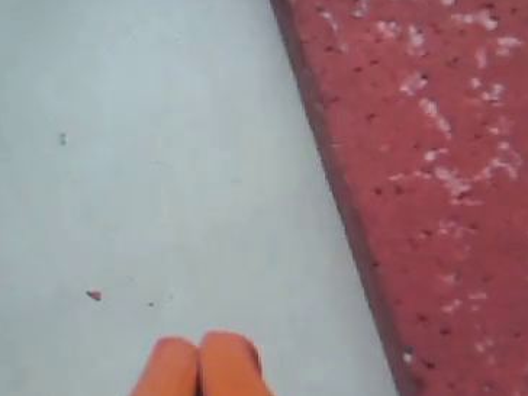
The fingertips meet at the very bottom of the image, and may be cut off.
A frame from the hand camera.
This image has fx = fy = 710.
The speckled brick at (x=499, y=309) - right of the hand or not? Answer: yes
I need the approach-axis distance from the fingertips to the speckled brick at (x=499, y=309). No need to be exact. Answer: 2 cm
